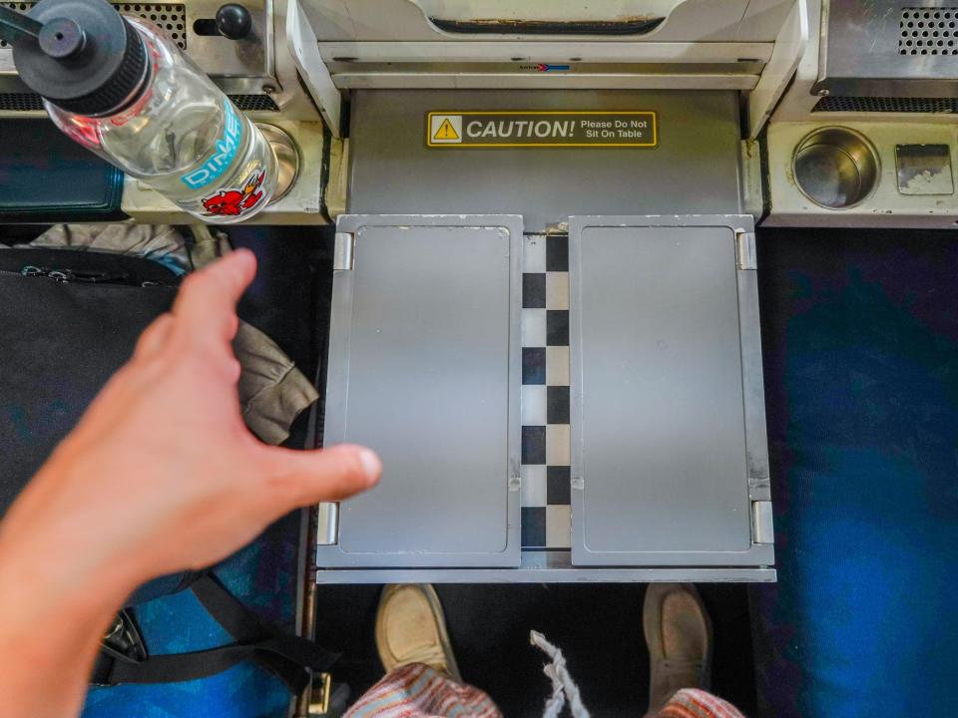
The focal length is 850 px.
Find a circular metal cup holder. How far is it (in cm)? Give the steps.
Position in the image: (835, 168)
Edges: (794, 156), (877, 179)
Apparent size = √((877 - 794)² + (179 - 156)²) = 86 px
Real size ≈ 8.5 cm
Distance = focal length · real size / apparent size = 850 · 8.5 / 86 = 84.0 cm
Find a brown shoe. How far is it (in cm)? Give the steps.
Position in the image: (413, 629)
Edges: (388, 585), (460, 681)
Apparent size = √((460 - 388)² + (681 - 585)²) = 120 px
Real size ≈ 15.2 cm
Distance = focal length · real size / apparent size = 850 · 15.2 / 120 = 107.7 cm
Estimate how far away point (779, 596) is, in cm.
86.2
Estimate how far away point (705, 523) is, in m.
0.727
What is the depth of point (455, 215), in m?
0.776
